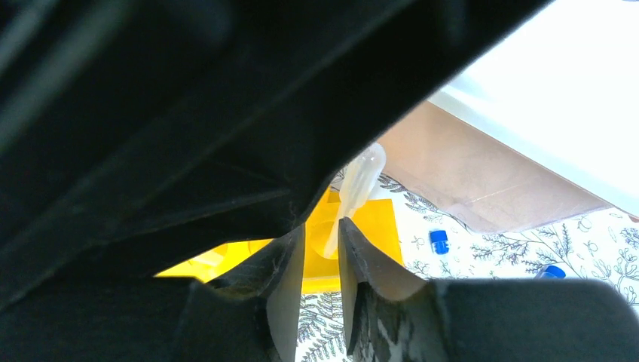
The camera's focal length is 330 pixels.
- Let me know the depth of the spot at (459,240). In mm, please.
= 264
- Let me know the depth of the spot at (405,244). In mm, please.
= 261
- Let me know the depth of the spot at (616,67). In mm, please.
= 138
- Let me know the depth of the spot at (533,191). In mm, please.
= 170
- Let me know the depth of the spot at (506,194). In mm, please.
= 189
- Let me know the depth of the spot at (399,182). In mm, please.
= 273
